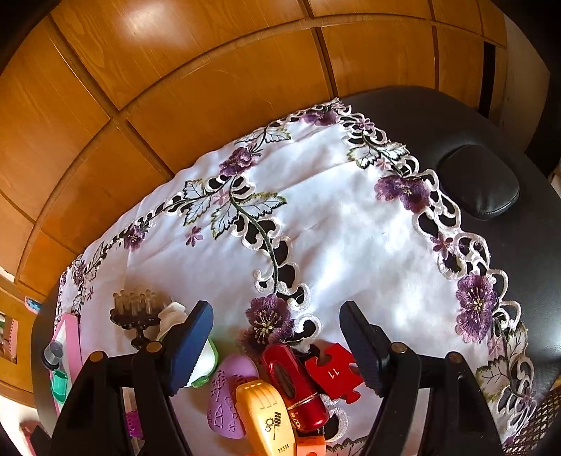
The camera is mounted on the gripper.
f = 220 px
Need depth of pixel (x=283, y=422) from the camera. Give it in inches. I'd say 4.2 inches.
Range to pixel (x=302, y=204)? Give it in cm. Looks like 22.4 centimeters.
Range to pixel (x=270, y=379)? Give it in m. Estimated at 0.132 meters.
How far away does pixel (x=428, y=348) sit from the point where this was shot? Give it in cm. Close to 12.0 centimeters.
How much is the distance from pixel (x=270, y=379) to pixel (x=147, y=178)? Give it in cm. About 43.0 centimeters apart.
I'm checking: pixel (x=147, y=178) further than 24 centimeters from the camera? yes
